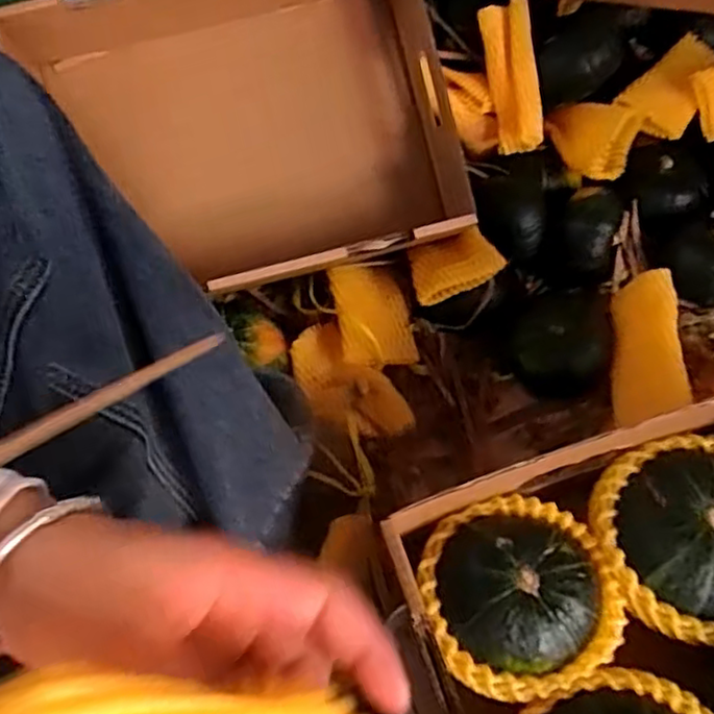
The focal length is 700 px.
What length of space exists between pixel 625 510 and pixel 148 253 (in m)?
0.328

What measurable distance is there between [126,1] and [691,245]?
0.533 metres

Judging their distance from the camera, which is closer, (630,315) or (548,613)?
(548,613)

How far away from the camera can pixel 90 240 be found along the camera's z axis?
0.393m

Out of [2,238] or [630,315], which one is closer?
[2,238]

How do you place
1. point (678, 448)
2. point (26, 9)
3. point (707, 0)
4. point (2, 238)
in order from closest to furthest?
1. point (2, 238)
2. point (678, 448)
3. point (26, 9)
4. point (707, 0)

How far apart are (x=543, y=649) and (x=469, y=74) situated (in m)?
0.527

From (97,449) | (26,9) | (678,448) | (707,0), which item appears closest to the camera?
(97,449)

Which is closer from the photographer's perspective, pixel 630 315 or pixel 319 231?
pixel 630 315

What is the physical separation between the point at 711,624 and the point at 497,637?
0.395ft

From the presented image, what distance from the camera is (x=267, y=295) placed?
0.688 meters

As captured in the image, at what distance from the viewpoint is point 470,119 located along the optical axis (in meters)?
0.680

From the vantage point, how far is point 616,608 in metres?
0.408

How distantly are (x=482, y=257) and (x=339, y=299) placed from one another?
0.422ft

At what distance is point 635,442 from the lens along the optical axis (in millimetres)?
436

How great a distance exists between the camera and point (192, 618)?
229mm

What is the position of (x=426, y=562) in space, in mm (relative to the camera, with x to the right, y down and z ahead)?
(42, 124, 426)

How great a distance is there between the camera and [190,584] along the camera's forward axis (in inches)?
9.01

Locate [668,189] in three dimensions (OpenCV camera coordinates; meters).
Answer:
(0.299, -0.161, 0.678)

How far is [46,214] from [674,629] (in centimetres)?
41.3

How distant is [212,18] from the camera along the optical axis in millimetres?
620

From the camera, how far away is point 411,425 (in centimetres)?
60.3

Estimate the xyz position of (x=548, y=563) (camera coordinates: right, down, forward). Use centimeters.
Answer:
(11.0, 11.8, 40.7)
